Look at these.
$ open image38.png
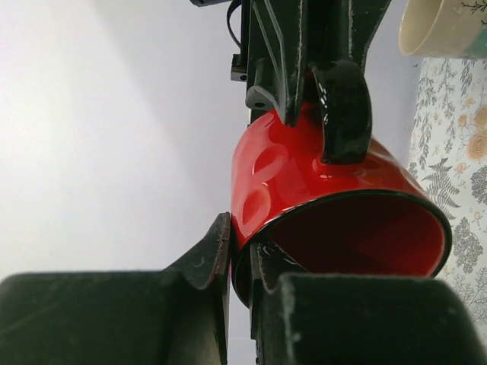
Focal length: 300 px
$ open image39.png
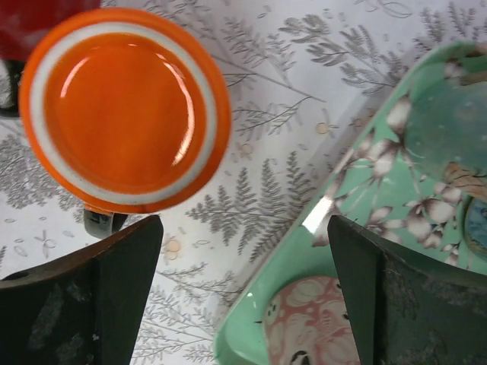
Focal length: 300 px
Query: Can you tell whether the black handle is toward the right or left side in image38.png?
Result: right
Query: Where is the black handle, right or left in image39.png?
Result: left
